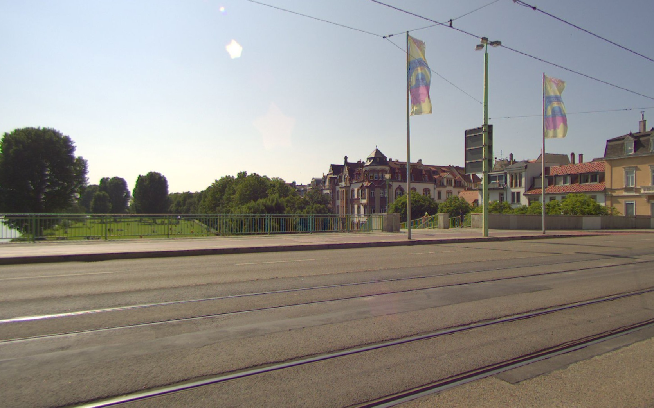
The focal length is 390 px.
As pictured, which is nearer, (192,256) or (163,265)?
(163,265)

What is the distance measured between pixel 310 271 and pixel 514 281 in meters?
4.33

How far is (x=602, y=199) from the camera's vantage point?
4873 cm

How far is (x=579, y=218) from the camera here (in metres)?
32.4

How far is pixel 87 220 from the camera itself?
16.7 metres

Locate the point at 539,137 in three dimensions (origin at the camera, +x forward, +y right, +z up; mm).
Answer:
(24148, 13578, 4078)

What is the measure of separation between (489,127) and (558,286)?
642 inches

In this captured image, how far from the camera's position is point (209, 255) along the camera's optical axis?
41.0 ft

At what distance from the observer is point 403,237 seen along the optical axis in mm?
18181

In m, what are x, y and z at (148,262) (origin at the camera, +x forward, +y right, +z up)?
(10.49, -4.77, -1.51)

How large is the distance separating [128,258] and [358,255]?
6849 millimetres

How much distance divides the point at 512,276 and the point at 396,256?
4.44 metres

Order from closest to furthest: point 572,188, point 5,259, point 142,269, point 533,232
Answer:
point 142,269, point 5,259, point 533,232, point 572,188

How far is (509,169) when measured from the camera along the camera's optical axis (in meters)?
62.7

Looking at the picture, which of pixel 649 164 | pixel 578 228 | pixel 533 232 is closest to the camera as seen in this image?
pixel 533 232

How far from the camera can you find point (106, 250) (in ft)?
40.7

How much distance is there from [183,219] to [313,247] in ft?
22.3

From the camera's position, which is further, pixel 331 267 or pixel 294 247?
pixel 294 247

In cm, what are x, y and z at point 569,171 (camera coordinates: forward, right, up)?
(5428, 3505, 456)

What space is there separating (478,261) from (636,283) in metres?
3.43

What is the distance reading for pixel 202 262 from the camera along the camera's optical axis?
10.5m

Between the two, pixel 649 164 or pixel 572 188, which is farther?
pixel 572 188

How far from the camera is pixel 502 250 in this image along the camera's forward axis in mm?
13650
